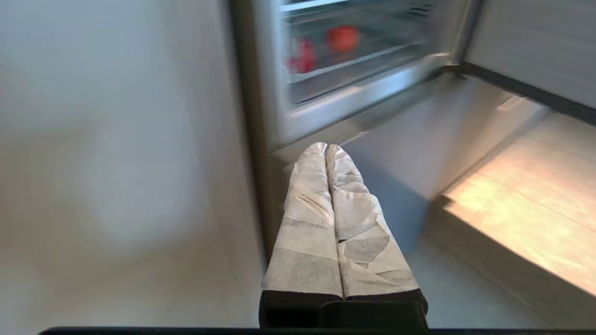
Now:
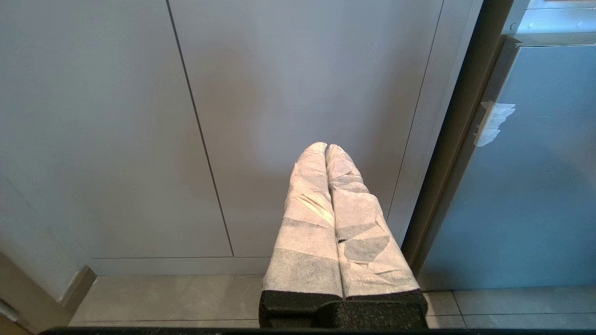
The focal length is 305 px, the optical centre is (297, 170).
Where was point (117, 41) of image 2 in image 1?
out of view
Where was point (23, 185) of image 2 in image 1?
out of view
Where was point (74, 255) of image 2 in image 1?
out of view
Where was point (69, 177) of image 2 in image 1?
out of view
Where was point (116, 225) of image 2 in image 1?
out of view
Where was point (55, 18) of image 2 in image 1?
out of view
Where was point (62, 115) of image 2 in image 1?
out of view
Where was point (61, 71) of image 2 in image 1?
out of view
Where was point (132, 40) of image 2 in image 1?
out of view
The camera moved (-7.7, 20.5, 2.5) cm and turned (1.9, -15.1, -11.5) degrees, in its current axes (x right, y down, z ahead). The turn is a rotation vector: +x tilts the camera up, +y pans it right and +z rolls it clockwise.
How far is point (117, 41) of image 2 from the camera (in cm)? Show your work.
Same point in image 1: out of view, so can't triangulate
Depth by eye ≈ 51.5 cm
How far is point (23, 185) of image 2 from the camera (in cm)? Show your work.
Same point in image 1: out of view, so can't triangulate
Depth by eye ≈ 71.5 cm
